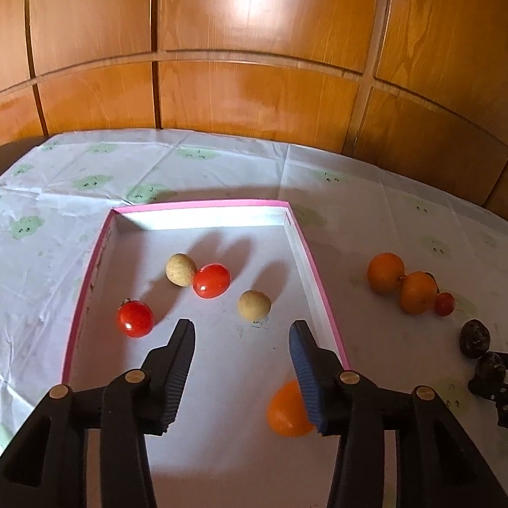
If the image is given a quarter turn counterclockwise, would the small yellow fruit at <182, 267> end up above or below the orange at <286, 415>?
below
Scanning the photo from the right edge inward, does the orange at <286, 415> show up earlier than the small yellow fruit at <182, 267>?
yes
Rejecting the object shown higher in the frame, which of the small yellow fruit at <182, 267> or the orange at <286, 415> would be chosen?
the orange
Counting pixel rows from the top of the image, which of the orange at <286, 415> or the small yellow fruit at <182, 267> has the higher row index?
the orange
